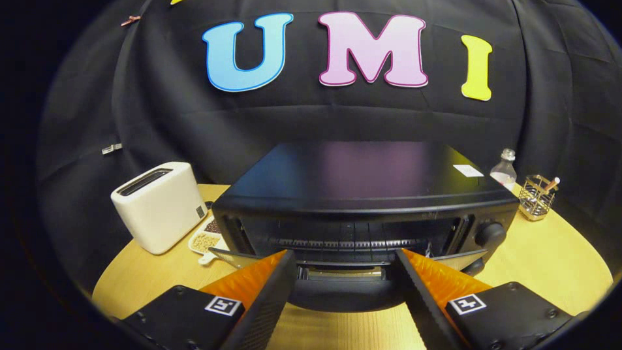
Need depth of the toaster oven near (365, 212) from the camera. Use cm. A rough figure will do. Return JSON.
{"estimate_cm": 17}

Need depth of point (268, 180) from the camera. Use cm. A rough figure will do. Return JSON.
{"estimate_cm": 24}

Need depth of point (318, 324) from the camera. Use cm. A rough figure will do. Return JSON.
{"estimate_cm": 22}

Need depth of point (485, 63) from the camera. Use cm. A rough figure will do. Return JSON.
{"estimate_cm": 50}

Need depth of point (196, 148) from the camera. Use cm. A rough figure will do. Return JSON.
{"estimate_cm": 72}

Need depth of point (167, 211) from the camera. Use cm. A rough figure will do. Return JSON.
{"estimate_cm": 36}

